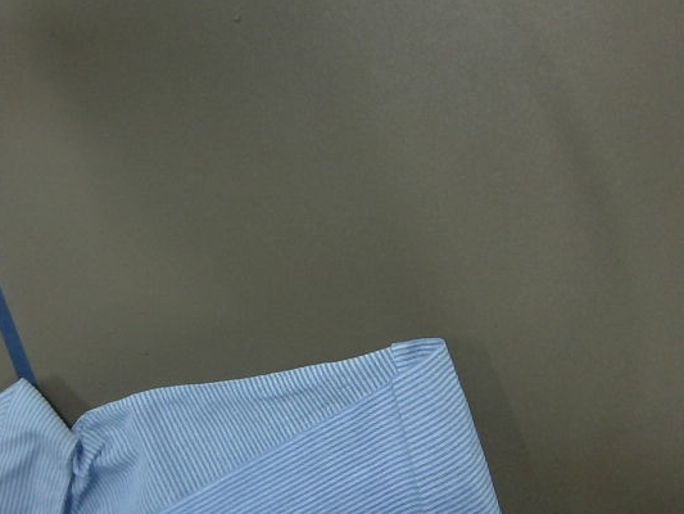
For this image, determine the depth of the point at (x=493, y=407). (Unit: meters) approx. 0.27 m
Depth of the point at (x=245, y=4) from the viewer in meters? approx. 0.29 m
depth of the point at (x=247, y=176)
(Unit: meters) approx. 0.29 m
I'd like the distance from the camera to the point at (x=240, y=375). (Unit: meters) approx. 0.29 m
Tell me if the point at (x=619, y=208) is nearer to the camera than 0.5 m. yes
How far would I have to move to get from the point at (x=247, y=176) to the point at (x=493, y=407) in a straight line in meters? approx. 0.16 m
